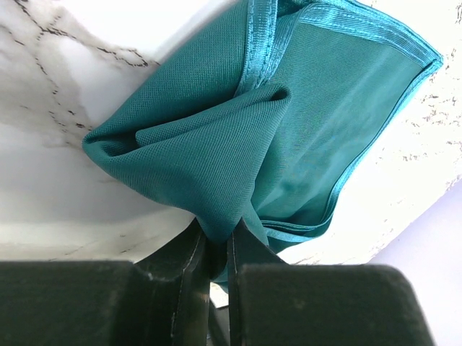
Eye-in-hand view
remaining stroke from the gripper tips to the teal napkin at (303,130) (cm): 4
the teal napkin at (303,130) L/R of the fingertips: right
